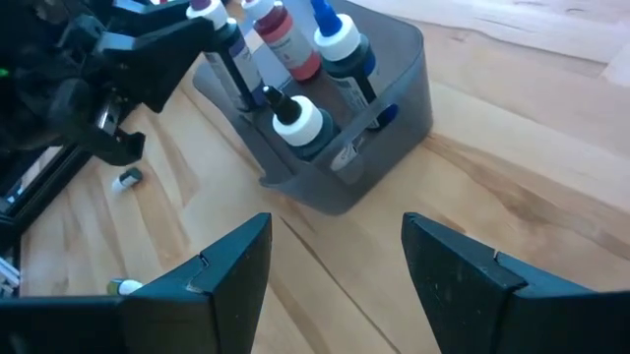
Would the red bottle at pixel (277, 29) take up more of the picture if it were relocated to the white cap at pixel (298, 133)'s position? -> yes
If the red bottle at pixel (277, 29) and the white cap at pixel (298, 133) were towed in a line straight toward the camera, would the white cap at pixel (298, 133) be in front? -> yes
Taking the top-left corner as the origin, which would have the minimum y pixel coordinate, the red bottle at pixel (277, 29) or the white cap at pixel (298, 133)? -> the red bottle
